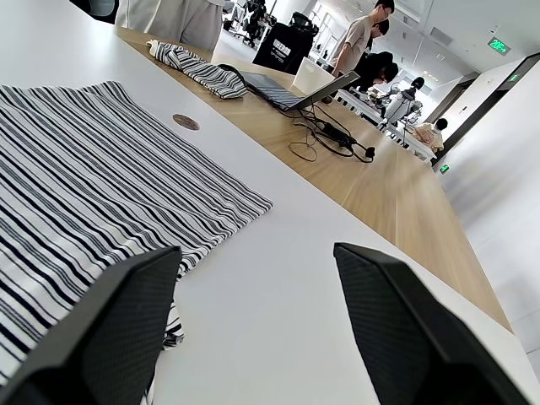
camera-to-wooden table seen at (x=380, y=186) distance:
687mm
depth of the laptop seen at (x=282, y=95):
813mm
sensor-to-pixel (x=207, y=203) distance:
308mm
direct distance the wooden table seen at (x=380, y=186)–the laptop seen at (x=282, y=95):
418mm
